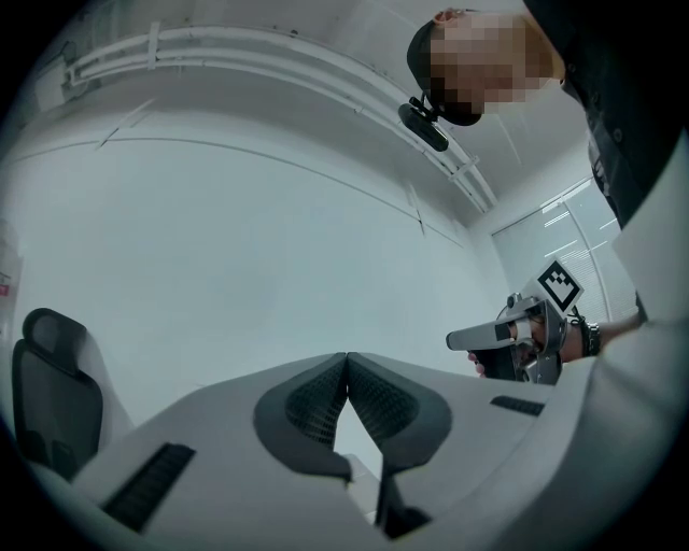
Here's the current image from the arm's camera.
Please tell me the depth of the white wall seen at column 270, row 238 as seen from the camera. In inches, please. The white wall seen at column 270, row 238 sits about 23.9 in away.
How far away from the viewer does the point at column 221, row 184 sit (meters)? 0.560 m from the camera.
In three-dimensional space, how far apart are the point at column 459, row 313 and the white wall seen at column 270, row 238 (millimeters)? They're about 1413 mm apart.
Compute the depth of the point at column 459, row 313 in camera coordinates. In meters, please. I'd say 1.144 m.
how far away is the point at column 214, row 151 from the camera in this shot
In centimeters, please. It's about 58.1 cm away.
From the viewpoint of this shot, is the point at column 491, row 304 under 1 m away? No.
